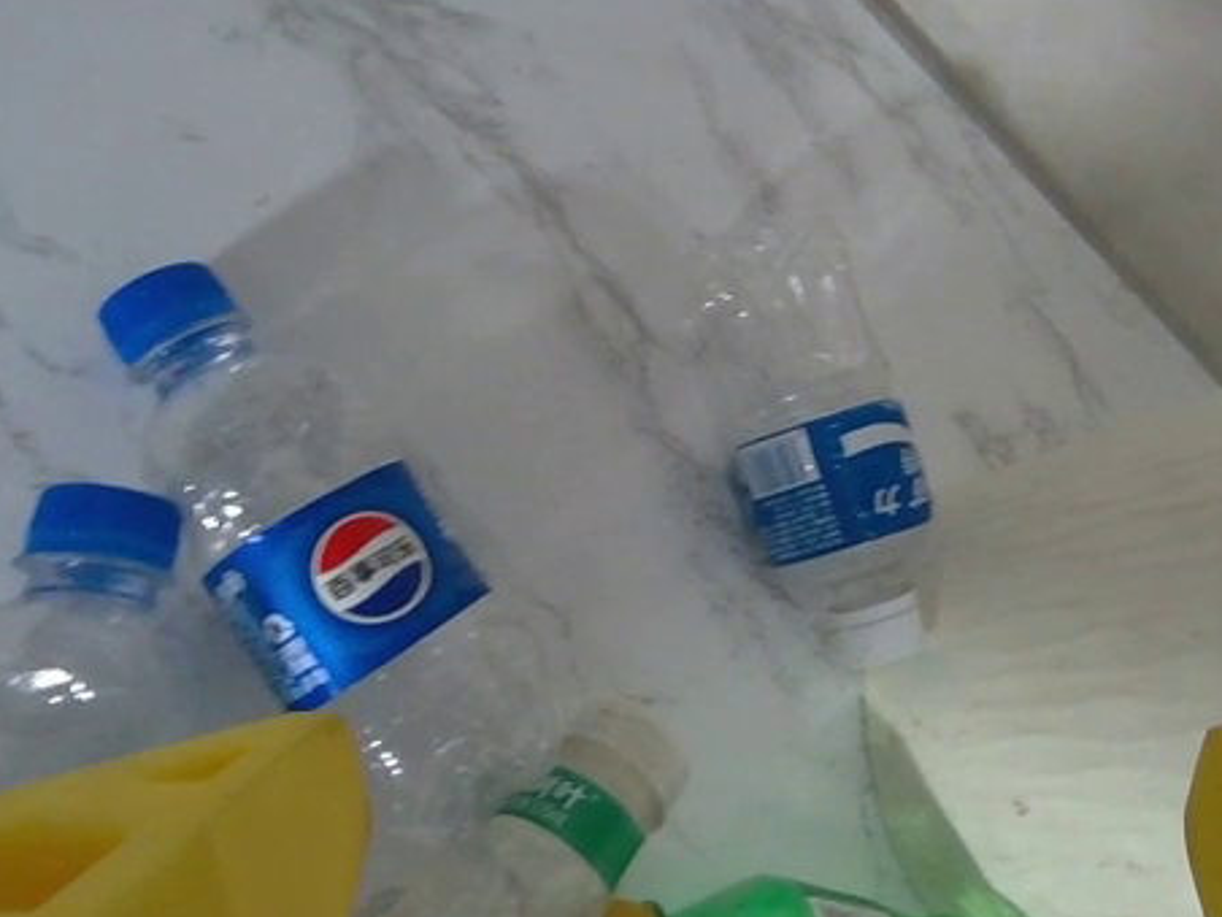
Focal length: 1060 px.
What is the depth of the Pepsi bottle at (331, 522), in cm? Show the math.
Real size ≈ 15.5 cm
Endpoints: (207, 269), (476, 817)
Size in pixels = √((476 - 207)² + (817 - 269)²) = 610 px
Distance = focal length × real size / size in pixels = 1060 × 15.5 / 610 = 26.9 cm
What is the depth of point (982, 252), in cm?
53.8
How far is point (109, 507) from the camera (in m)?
0.23
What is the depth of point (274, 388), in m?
0.26
